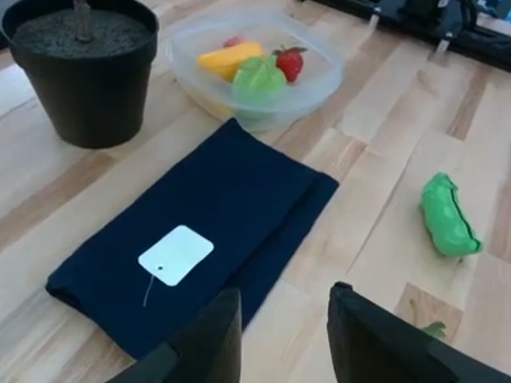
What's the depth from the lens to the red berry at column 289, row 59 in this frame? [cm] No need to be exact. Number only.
48
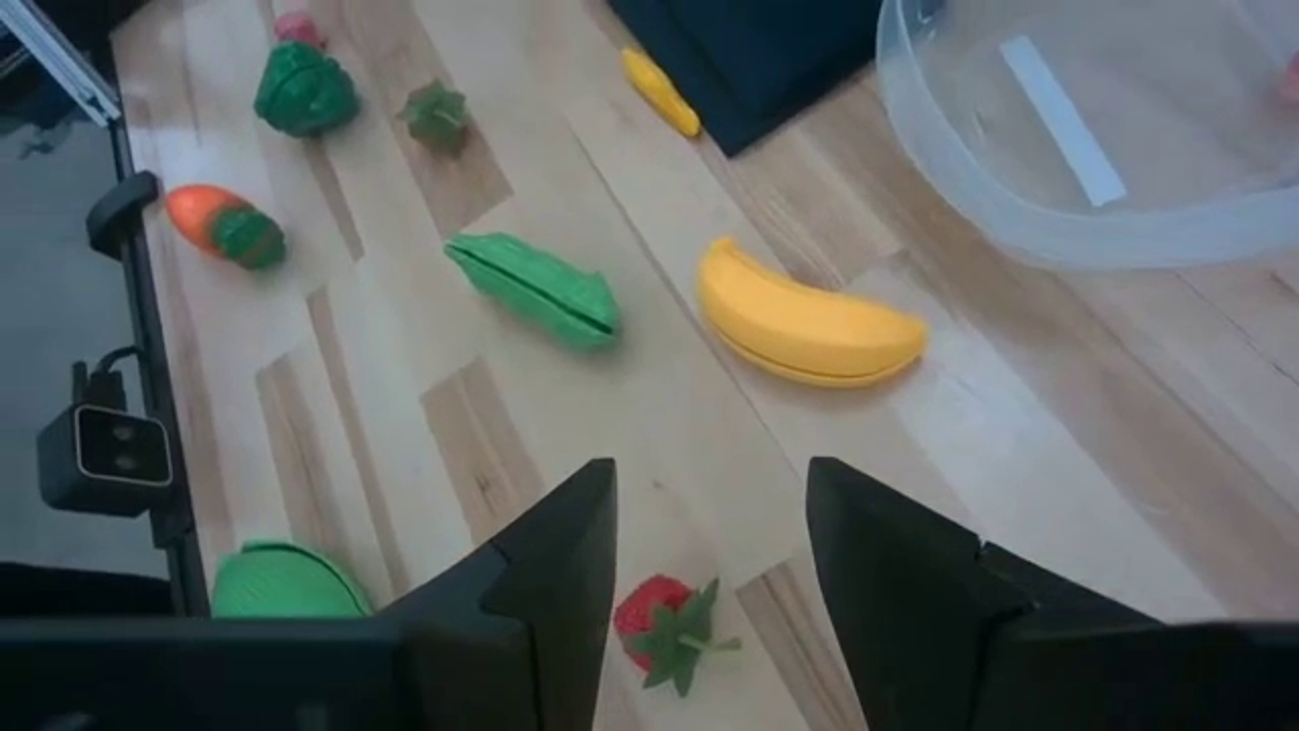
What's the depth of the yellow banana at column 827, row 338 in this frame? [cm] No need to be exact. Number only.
24
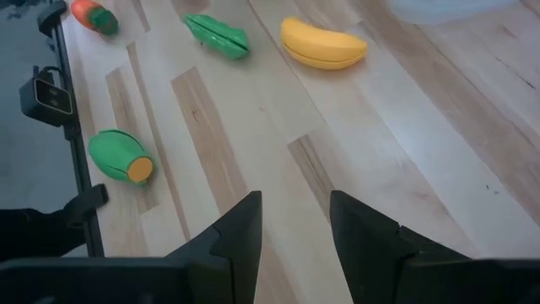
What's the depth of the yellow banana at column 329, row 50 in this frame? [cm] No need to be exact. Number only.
26
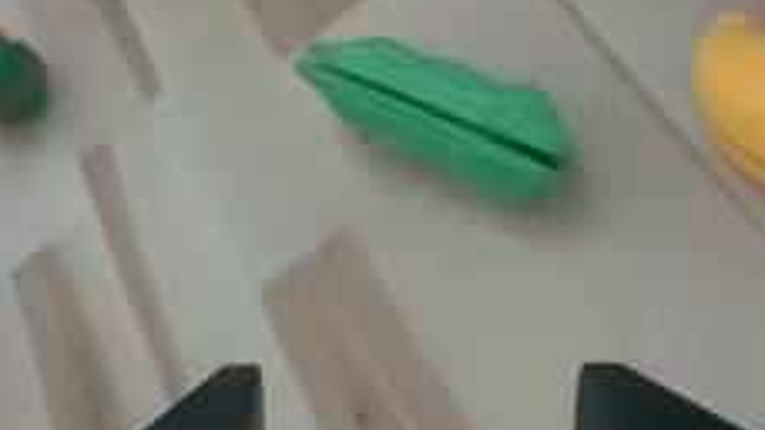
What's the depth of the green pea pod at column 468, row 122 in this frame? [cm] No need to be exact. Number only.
31
